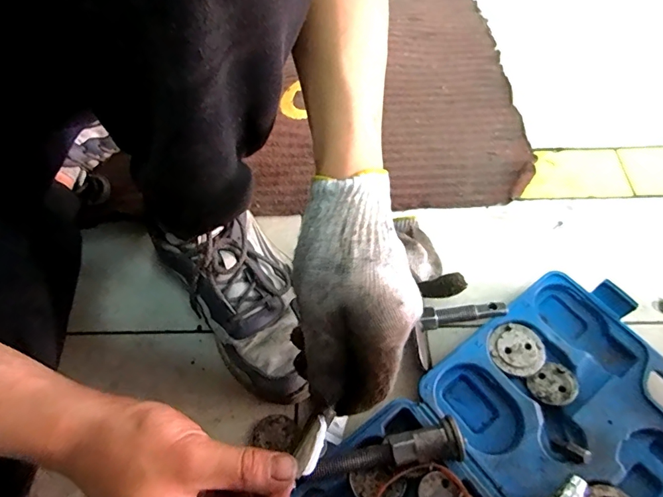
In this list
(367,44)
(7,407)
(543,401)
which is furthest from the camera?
(543,401)

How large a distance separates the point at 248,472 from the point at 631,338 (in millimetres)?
364

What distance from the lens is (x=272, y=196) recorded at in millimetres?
524

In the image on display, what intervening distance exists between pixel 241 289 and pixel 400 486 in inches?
8.37

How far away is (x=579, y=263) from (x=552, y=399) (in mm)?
163

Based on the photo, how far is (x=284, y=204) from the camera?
0.519 m

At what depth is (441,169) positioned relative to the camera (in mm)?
538

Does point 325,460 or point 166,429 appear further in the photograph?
point 325,460

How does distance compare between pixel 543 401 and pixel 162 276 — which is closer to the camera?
pixel 543 401

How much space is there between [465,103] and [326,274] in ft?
1.456

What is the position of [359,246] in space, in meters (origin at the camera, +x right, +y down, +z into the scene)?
(0.016, -0.001, 0.253)

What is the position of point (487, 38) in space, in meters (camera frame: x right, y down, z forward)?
(0.237, -0.318, 0.668)

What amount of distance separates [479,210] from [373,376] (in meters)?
0.323

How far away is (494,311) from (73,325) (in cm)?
41.8

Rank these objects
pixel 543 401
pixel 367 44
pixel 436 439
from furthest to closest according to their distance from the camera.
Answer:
pixel 543 401 > pixel 436 439 > pixel 367 44

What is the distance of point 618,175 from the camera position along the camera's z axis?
533 millimetres

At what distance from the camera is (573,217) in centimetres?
50.6

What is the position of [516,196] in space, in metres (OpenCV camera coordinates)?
(0.216, -0.061, 0.513)

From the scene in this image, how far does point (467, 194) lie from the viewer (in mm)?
522

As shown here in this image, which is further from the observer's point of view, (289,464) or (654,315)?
(654,315)

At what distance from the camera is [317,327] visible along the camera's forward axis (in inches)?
10.04

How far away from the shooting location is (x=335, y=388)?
0.837 ft

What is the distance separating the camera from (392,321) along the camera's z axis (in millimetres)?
243
